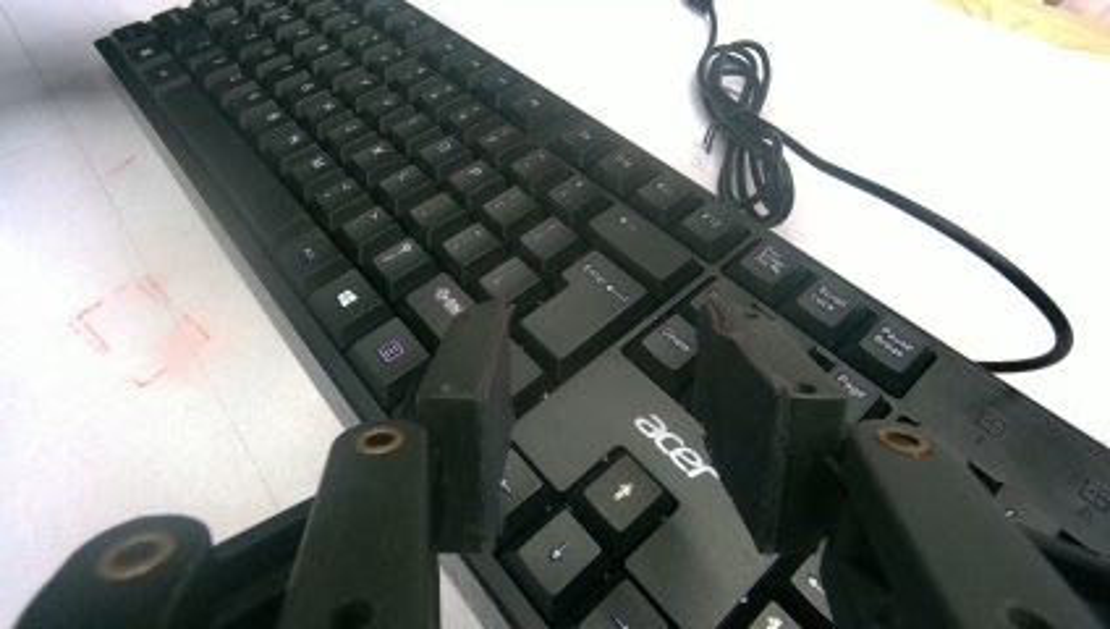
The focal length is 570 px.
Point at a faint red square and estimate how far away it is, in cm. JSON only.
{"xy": [137, 328], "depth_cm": 18.1}
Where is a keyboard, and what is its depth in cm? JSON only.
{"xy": [393, 158], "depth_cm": 19.7}
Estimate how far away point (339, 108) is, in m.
0.218
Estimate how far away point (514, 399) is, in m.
0.142
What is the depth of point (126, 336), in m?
0.179
